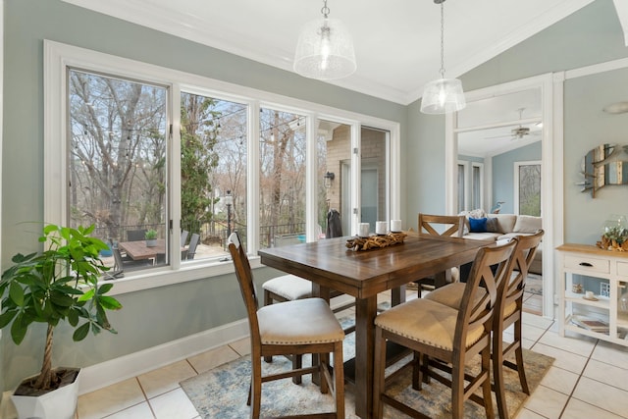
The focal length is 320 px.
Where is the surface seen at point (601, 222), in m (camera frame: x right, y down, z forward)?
(2.68, 0.12, 2.95)

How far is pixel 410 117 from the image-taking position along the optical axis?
4469mm

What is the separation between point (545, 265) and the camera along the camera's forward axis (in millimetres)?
3283

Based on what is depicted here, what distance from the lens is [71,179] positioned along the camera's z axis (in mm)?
2131

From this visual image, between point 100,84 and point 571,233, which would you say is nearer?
point 100,84

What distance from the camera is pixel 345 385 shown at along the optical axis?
2.06 meters

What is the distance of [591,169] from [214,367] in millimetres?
3753

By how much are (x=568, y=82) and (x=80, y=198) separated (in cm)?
433

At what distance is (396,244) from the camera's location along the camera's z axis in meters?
2.36

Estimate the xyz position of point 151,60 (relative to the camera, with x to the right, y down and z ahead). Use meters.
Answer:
(-1.20, -1.10, 2.34)

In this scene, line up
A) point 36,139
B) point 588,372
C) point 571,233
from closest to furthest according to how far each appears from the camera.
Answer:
point 36,139 < point 588,372 < point 571,233

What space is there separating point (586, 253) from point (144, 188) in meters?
3.67

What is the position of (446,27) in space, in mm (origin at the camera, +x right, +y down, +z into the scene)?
(1299, -1774, 3096)

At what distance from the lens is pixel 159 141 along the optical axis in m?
2.47

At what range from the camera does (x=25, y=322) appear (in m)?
1.57

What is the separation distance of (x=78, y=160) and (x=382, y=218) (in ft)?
11.1

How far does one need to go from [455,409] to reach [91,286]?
87.5 inches

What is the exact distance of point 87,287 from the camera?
2.14m

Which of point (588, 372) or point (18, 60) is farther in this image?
point (588, 372)

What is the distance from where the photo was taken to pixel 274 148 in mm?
3207

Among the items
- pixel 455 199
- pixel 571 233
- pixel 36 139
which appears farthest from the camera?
pixel 455 199

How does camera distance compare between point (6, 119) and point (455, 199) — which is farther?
point (455, 199)

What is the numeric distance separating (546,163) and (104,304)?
3948 millimetres
